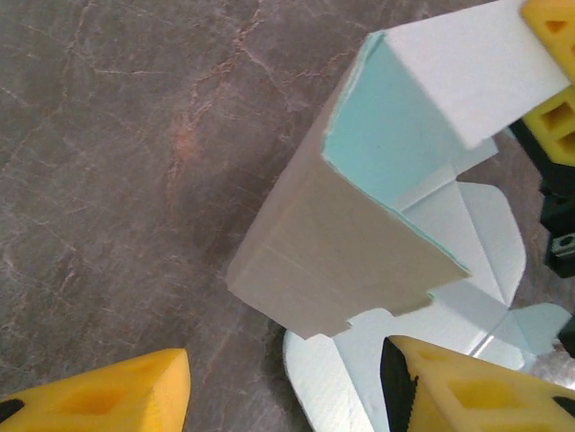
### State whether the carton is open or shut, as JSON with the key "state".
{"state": "open"}

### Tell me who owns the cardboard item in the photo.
The photo can't show who owns it, so I can't tell.

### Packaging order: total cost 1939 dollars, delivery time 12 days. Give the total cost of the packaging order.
The total cost of the packaging order is 1939 dollars.

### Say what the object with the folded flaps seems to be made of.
It seems to be made of thin cardboard.

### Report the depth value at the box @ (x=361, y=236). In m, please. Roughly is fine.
0.09 m

